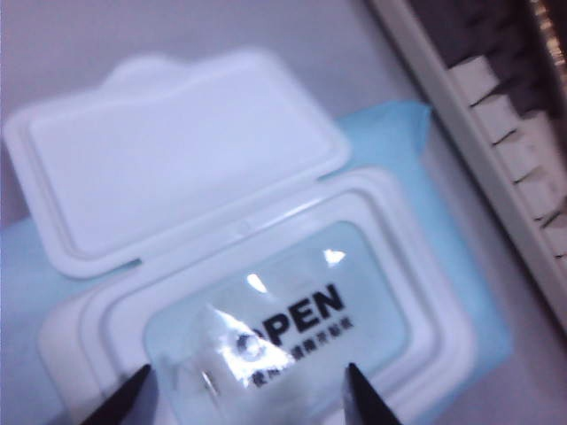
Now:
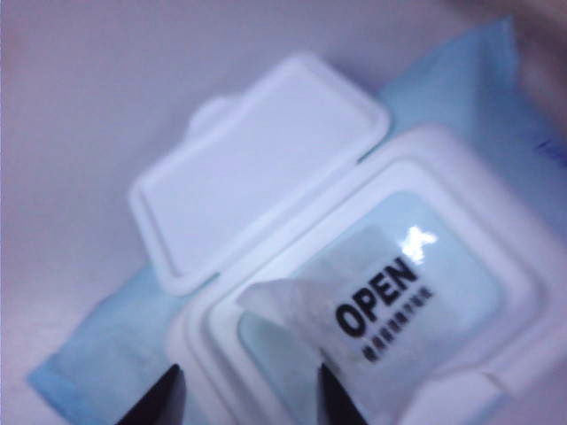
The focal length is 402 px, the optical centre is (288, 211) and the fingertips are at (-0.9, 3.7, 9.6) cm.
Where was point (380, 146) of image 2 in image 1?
[338, 173]
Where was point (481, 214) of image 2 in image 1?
[409, 261]
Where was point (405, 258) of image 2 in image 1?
[337, 287]
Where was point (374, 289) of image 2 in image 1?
[291, 315]
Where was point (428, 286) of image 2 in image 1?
[351, 317]
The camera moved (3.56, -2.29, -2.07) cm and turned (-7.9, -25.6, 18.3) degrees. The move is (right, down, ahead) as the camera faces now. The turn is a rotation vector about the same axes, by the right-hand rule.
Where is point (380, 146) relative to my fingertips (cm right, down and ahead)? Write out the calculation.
Same point in image 1: (338, 173)
Lens distortion: small
Corrected for the turn = (338, 173) rotated by (7.9, 25.6, -18.3) degrees = (518, 55)
Shift in x = 518 - 380 = 138 px
Pixels from centre = 518 - 288 = 230 px
Depth = (focal length * move right - pixels from centre * move ahead) / shift = (402 * 3.56 - 230 * (-2.07)) / 138 = (1431.12 - (-476.1)) / 138 = 1907.22 / 138 = 13.8 cm
Right of the camera = (x - centre x) * depth / focal length = (380 - 288) * 13.8 / 402 = 3.2 cm
Down from the camera = (y - centre y) * depth / focal length = (146 - 211) * 13.8 / 402 = -2.2 cm
From the fingertips = (right, down, depth) - fingertips = (3.2, -2.2, 13.8) - (-0.9, 3.7, 9.6) = (4.1, -5.9, 4.2) cm
Is that point where the fingertips would close? no
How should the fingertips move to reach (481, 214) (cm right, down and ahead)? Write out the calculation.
Same point in image 1: (409, 261)
Lens distortion: small
Corrected for the turn = (409, 261) rotated by (7.9, 25.6, -18.3) degrees = (655, 125)
Shift in x = 655 - 481 = 174 px
Pixels from centre = 655 - 288 = 367 px
Depth = (focal length * move right - pixels from centre * move ahead) / shift = (402 * 3.56 - 367 * (-2.07)) / 174 = (1431.12 - (-759.69)) / 174 = 2190.81 / 174 = 12.6 cm
Right of the camera = (x - centre x) * depth / focal length = (481 - 288) * 12.6 / 402 = 6.0 cm
Down from the camera = (y - centre y) * depth / focal length = (214 - 211) * 12.6 / 402 = 0.1 cm
From the fingertips = (right, down, depth) - fingertips = (6.0, 0.1, 12.6) - (-0.9, 3.7, 9.6) = (6.9, -3.6, 3.0) cm
Is that point where the fingertips would close? no
